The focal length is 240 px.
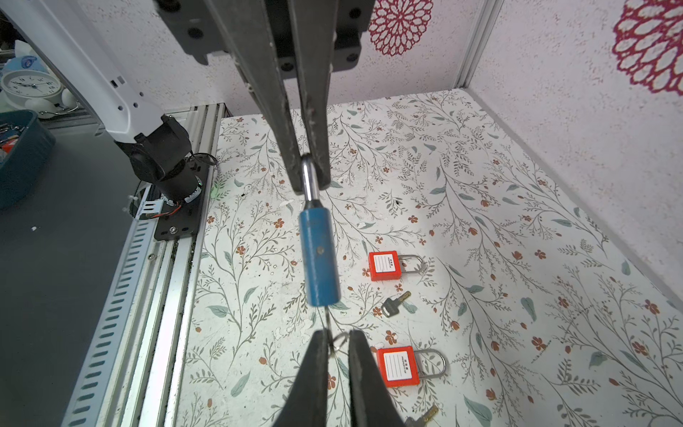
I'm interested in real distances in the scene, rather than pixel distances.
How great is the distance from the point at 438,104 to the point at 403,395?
64.7 cm

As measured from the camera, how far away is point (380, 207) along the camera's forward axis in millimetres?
463

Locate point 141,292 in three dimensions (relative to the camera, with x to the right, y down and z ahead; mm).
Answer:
(-303, 123, 365)

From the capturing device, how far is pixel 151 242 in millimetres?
416

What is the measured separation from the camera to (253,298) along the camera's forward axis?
0.363 metres

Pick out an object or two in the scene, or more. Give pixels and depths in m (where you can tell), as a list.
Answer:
- slotted metal rail (122, 295): 0.364 m
- key ring (340, 337)

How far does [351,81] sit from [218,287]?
61.7 cm

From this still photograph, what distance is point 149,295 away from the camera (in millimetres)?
362

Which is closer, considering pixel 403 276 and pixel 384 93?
pixel 403 276

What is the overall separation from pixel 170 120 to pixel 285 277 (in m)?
0.293

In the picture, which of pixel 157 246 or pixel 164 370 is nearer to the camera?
pixel 164 370

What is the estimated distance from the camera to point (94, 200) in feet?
1.547

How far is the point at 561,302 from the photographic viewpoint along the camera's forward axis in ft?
1.173

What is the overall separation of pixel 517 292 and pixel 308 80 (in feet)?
1.410

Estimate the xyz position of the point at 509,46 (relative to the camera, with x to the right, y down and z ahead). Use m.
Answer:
(0.433, -0.382, 0.607)

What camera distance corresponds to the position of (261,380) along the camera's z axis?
0.303 metres

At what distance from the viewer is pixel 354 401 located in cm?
6.8

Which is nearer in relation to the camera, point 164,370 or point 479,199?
point 164,370
